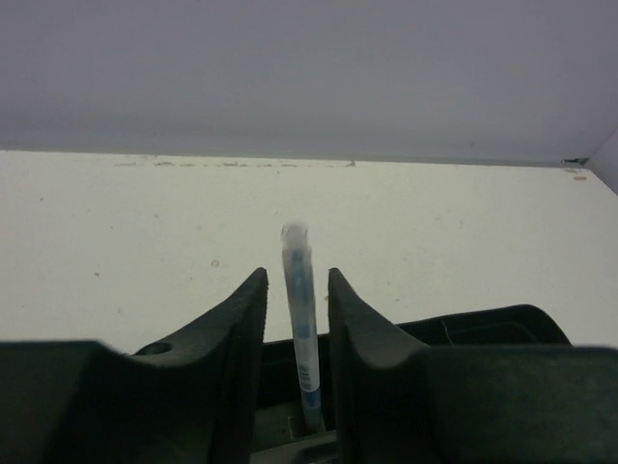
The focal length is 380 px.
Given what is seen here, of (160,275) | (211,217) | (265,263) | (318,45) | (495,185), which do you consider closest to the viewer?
(160,275)

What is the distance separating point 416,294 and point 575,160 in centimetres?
52.5

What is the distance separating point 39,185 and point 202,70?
0.665 feet

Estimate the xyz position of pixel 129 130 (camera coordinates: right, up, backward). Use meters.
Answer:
(-0.219, 0.124, -0.441)

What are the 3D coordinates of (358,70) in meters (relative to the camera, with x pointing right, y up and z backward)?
(0.052, 0.198, -0.451)

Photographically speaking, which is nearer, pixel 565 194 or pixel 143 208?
pixel 143 208

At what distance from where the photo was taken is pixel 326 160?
19.52 inches

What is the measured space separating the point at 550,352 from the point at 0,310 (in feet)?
1.178

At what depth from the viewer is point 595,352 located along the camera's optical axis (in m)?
0.035

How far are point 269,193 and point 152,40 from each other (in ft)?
0.638

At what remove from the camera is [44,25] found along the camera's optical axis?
34.5 centimetres

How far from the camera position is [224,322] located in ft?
0.310

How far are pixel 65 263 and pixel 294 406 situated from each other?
0.239 meters

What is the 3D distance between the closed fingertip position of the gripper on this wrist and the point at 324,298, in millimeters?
205

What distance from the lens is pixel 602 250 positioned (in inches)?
19.32

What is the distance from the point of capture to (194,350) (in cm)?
7.5

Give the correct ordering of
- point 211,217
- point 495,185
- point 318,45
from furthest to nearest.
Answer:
point 495,185 → point 318,45 → point 211,217

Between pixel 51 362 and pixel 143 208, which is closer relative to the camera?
pixel 51 362

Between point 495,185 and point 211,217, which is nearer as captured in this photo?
point 211,217

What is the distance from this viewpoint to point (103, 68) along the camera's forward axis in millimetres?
383

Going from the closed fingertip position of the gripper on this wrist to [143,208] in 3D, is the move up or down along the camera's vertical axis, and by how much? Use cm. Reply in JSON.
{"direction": "up", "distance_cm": 5.1}

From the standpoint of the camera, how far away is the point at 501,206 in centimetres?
51.1

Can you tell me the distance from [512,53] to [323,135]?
267 mm

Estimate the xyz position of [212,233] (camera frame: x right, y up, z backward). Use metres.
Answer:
(-0.101, 0.001, -0.374)

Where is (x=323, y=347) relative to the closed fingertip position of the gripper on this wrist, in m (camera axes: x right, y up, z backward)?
(0.013, -0.039, -0.064)

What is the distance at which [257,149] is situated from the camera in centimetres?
49.6

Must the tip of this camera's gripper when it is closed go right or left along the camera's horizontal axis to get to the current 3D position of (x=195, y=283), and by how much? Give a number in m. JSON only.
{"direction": "left", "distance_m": 0.097}
